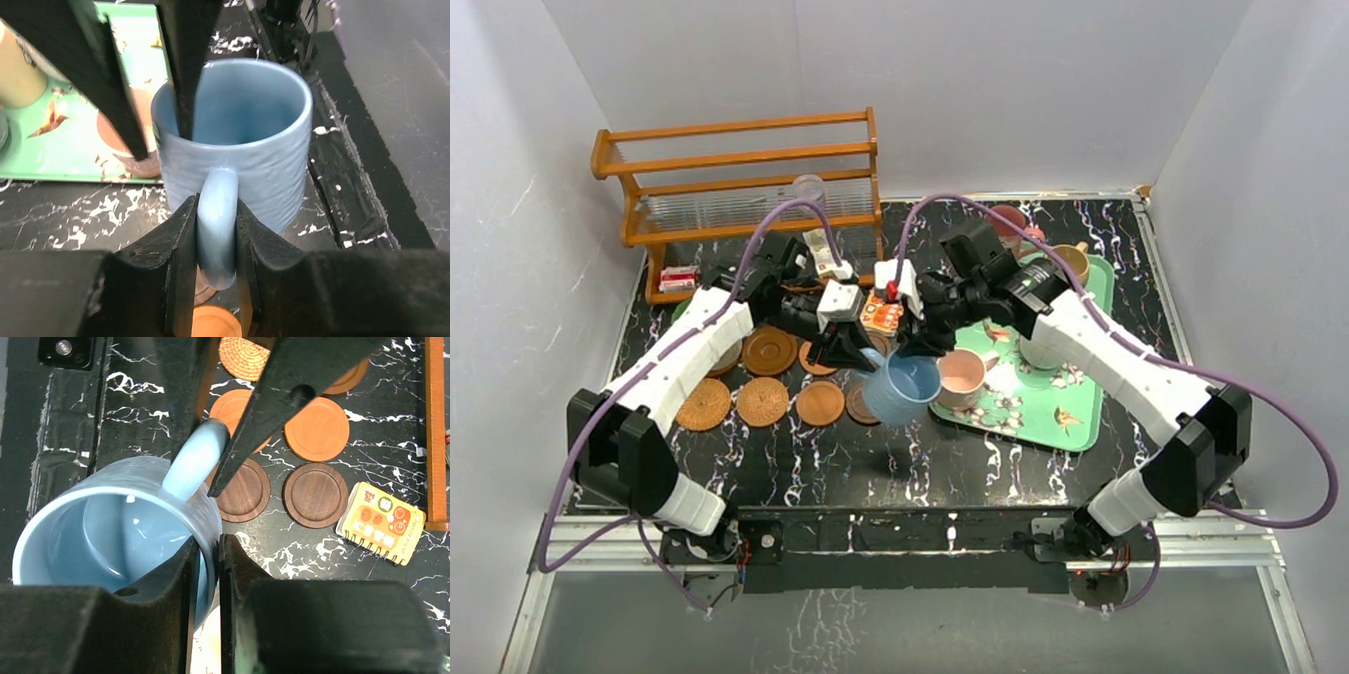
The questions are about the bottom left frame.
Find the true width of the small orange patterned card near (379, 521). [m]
Around 0.109 m.
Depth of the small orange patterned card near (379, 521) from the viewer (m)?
Around 0.368 m.
